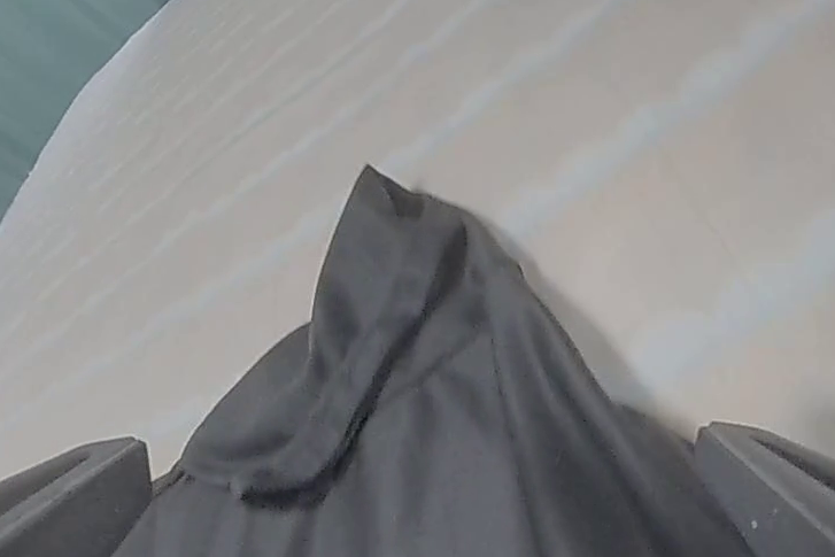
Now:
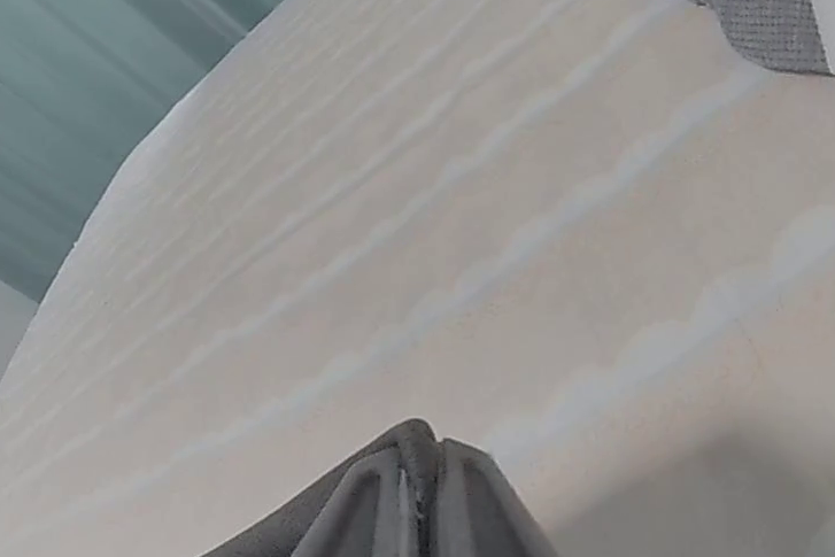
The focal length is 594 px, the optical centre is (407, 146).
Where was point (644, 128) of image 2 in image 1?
[579, 5]
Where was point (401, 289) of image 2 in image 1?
[364, 152]
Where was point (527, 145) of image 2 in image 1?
[478, 27]
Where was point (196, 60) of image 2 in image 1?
out of view
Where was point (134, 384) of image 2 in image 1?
[103, 279]
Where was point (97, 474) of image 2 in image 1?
[67, 364]
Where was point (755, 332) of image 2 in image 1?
[665, 144]
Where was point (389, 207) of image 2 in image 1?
[353, 90]
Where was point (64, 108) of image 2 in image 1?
[18, 42]
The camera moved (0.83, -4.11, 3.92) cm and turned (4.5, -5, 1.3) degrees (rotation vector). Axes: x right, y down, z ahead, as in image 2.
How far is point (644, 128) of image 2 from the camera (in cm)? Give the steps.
Match in image 1: (579, 5)
Lens distortion: too large to triangulate
Depth by eye ≈ 23.9 cm
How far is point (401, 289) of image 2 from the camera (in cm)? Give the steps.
Match in image 1: (364, 152)
Lens distortion: small
With the camera's turn undone = (364, 152) rotated by (-4.5, 5, -1.3) degrees = (417, 199)
Parallax in y = 199 - 289 = -90 px
Pixels from centre = 199 - 146 = 53 px
Depth = (focal length · move down - pixels from centre · move ahead) / parallax = (594 · (-4.11) - 53 · 3.92) / (-90) = (-2441.34 - 207.76) / (-90) = -2649.1 / (-90) = 29.4 cm
